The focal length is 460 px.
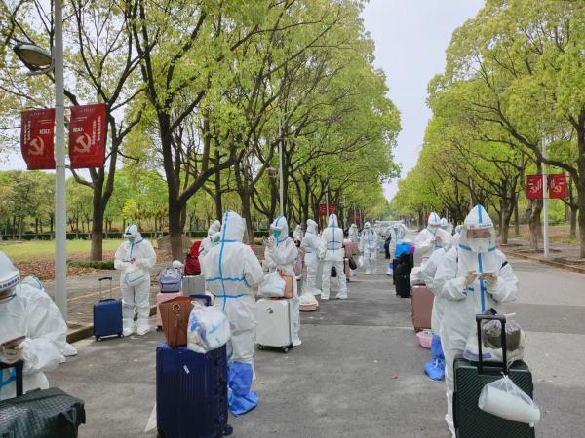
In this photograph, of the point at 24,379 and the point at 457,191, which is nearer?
the point at 24,379

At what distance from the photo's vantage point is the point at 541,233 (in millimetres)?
38875

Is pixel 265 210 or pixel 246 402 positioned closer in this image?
pixel 246 402

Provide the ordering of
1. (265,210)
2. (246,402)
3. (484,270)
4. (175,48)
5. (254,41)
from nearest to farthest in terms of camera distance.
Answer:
(484,270), (246,402), (175,48), (254,41), (265,210)

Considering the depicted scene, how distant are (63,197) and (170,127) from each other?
5.29 meters

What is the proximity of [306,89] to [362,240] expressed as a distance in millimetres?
7321

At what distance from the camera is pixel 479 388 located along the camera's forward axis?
3.21 metres

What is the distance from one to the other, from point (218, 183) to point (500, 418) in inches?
901

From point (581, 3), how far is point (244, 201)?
51.8 feet

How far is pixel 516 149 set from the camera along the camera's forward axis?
84.2ft

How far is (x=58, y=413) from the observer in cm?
235

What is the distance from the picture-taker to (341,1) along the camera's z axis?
50.2ft

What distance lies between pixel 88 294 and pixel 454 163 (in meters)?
30.4

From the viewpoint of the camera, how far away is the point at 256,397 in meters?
4.70

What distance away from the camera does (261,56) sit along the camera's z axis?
15156 mm

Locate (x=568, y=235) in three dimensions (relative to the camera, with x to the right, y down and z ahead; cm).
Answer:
(2247, 131, 3759)

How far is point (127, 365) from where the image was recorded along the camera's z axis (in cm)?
609

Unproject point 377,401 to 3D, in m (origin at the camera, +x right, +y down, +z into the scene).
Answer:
(0.86, 1.85, 4.67)

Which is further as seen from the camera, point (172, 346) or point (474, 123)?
point (474, 123)

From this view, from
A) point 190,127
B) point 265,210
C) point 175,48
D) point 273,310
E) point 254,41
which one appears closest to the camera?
point 273,310

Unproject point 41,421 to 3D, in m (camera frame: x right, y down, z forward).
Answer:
(-1.24, 1.00, 2.28)

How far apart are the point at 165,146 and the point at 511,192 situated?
89.7 ft

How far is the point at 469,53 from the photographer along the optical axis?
20.2m
